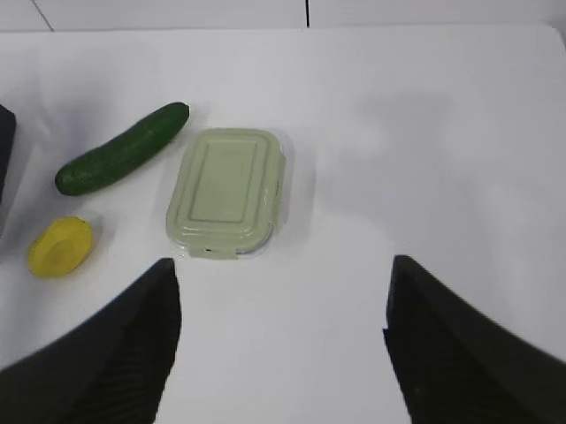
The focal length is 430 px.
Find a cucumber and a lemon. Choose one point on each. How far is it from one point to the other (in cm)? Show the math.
Cucumber: at (109, 162), depth ~ 48.4 cm
Lemon: at (59, 249), depth ~ 43.5 cm
Gap across the image ~ 9.5 cm
Depth gap = 48.4 - 43.5 = 4.9 cm
Straight-line distance = sqrt(gap across the image**2 + depth gap**2) = sqrt(9.5**2 + 4.9**2) = 10.7 cm
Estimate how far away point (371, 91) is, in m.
0.553
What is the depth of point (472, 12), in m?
0.592
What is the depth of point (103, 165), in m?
0.482
